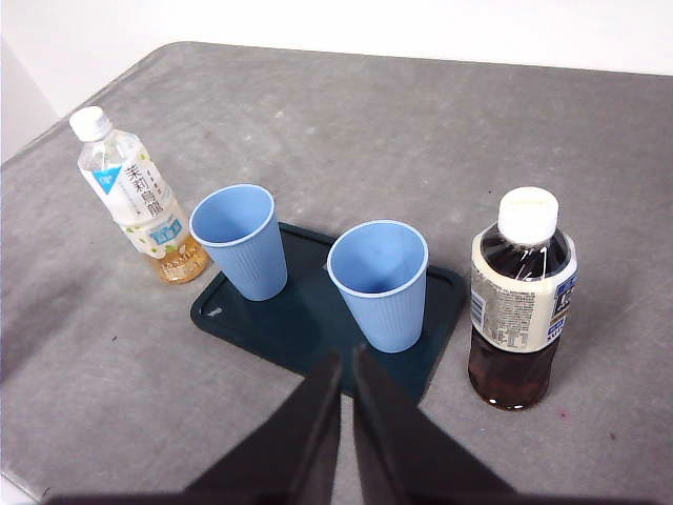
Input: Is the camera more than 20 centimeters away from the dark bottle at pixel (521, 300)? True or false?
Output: True.
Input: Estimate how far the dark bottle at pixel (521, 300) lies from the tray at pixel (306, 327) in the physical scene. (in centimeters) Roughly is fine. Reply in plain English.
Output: The direct distance between the tray at pixel (306, 327) and the dark bottle at pixel (521, 300) works out to 25 centimeters.
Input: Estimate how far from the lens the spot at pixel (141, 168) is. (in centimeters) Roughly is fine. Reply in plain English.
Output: From the lens, the spot at pixel (141, 168) is about 44 centimeters away.
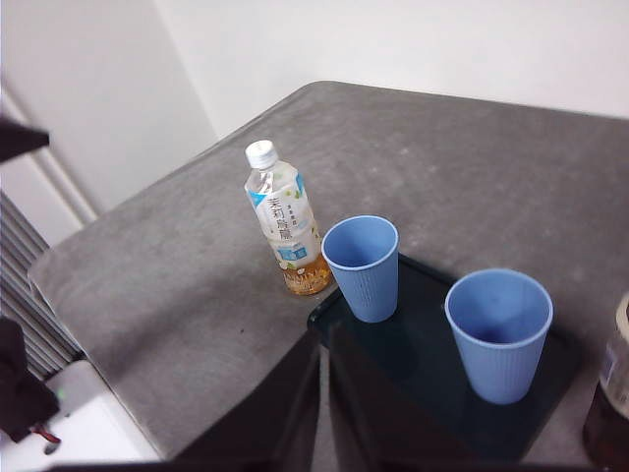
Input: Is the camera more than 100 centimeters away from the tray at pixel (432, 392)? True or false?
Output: False.
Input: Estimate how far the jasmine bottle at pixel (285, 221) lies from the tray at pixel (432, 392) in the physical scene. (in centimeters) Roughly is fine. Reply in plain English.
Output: The direct distance between the tray at pixel (432, 392) and the jasmine bottle at pixel (285, 221) works out to 24 centimeters.
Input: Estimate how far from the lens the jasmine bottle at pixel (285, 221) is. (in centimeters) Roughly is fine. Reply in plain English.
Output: From the lens, the jasmine bottle at pixel (285, 221) is about 50 centimeters away.
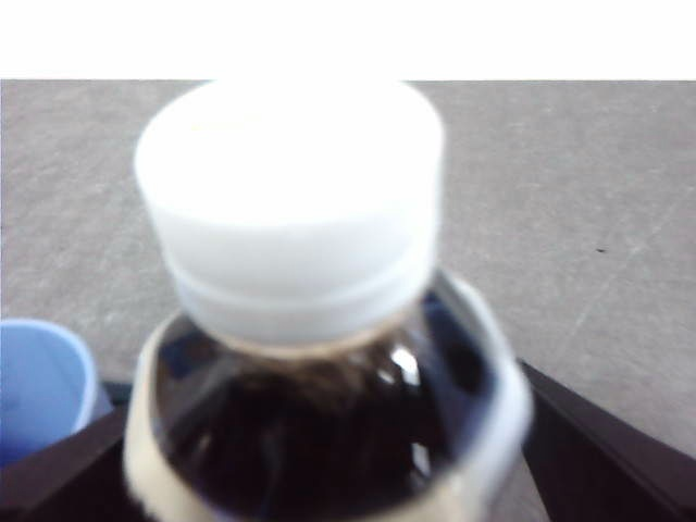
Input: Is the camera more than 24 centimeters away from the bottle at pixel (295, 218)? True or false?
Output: False.
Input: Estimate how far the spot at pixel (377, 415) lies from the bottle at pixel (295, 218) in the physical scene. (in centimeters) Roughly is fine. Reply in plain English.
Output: The direct distance between the bottle at pixel (295, 218) and the spot at pixel (377, 415) works out to 5 centimeters.
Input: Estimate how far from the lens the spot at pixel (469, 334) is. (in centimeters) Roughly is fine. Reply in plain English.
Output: From the lens, the spot at pixel (469, 334) is about 26 centimeters away.
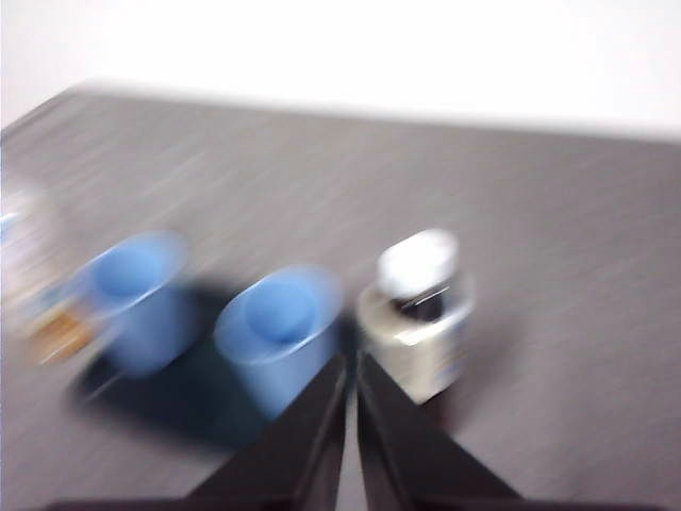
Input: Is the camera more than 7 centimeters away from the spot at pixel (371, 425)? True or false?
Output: True.
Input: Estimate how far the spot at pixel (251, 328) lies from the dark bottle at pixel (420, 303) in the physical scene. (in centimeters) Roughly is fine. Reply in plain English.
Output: The direct distance between the dark bottle at pixel (420, 303) and the spot at pixel (251, 328) works out to 18 centimeters.
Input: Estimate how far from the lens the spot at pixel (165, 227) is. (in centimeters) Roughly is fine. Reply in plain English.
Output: From the lens, the spot at pixel (165, 227) is about 64 centimeters away.
